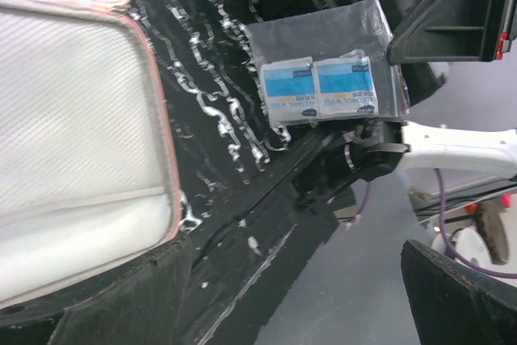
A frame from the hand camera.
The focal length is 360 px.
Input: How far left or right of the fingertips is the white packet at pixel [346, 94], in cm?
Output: right: 4.2 centimetres
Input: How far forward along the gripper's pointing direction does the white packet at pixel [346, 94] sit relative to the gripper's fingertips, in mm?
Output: 180 millimetres
